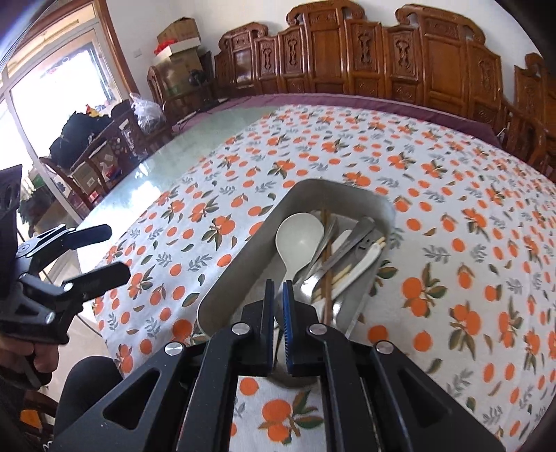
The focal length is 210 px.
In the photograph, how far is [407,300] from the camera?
184 mm

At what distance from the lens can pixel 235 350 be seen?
0.07 metres

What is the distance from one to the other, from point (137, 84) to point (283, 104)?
5.207 feet

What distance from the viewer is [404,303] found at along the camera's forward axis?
18.3cm

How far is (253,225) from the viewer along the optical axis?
29.8 cm

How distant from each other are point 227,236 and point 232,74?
1.77m

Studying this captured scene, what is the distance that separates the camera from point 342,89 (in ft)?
3.35

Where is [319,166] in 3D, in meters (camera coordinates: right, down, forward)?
(0.076, -0.123, 0.364)

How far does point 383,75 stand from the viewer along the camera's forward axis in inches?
32.43

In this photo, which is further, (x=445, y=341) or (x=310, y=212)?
(x=310, y=212)

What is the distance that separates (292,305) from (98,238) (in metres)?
0.21

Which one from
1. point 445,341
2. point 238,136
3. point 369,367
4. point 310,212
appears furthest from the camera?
point 238,136

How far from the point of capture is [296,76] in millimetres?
1134

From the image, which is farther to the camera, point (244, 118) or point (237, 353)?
point (244, 118)

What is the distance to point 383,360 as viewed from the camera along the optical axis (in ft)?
0.19

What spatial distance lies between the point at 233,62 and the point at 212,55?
32.9 cm

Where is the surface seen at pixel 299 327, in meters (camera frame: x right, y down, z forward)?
(0.010, 0.039, 0.084)

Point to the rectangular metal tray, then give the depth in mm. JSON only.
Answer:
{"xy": [222, 296], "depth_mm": 195}
